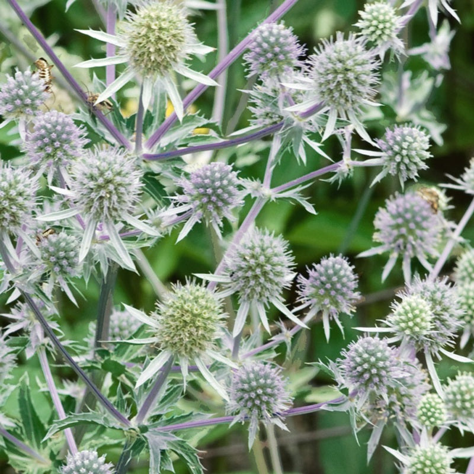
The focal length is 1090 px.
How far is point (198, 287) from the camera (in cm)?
26.8
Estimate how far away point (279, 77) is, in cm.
27.5
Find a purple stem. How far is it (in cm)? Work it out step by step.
Position in the image: (109, 45)
Opposite edges: (109, 85), (111, 2)
Apparent size = sqrt((111 - 109)^2 + (85 - 2)^2) = 83 px
Actual size: about 2.2 cm
Distance = focal length * actual size / apparent size = 1090 * 2.2 / 83 = 28.9 cm
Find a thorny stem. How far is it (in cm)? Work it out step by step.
Position in the image: (55, 398)
Opposite edges: (40, 348), (74, 454)
Apparent size = sqrt((74 - 40)^2 + (454 - 348)^2) = 111 px
Actual size: about 2.8 cm
Distance = focal length * actual size / apparent size = 1090 * 2.8 / 111 = 27.5 cm
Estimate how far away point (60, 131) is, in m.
0.261
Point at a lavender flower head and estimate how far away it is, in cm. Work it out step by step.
Position in the image: (406, 231)
Opposite edges: (383, 280), (415, 192)
Apparent size = sqrt((415 - 383)^2 + (280 - 192)^2) = 94 px
Actual size: about 2.8 cm
Distance = focal length * actual size / apparent size = 1090 * 2.8 / 94 = 32.5 cm
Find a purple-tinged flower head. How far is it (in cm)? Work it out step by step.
Position in the image: (258, 396)
Opposite edges: (250, 447), (258, 361)
Apparent size = sqrt((258 - 250)^2 + (447 - 361)^2) = 86 px
Actual size: about 2.1 cm
Distance = focal length * actual size / apparent size = 1090 * 2.1 / 86 = 26.6 cm
